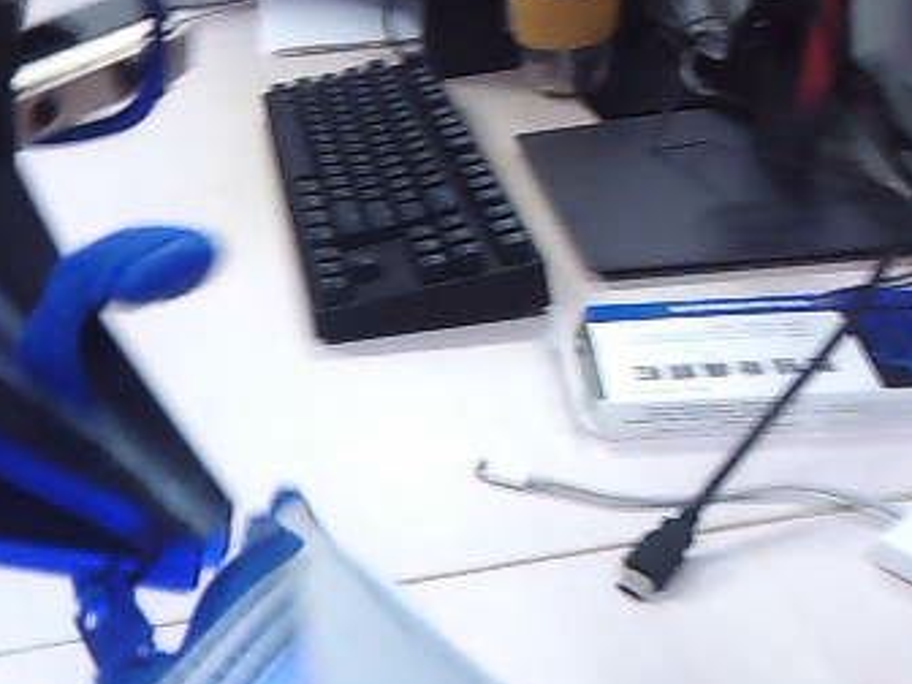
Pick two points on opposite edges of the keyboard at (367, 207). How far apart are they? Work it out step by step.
Physical span: about 12.6 cm
Edges: (294, 224), (495, 178)
Apparent span = sqrt((495 - 294)^2 + (224 - 178)^2) = 206 px
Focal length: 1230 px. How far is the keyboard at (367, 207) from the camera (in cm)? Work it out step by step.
Distance = focal length * physical span / apparent span = 1230 * 12.6 / 206 = 75.2 cm
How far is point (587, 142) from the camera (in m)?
0.880
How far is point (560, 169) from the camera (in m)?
0.842
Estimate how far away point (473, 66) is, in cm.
103.6
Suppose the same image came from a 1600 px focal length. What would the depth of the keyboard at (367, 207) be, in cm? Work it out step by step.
Distance = focal length * physical span / apparent span = 1600 * 12.6 / 206 = 97.9 cm
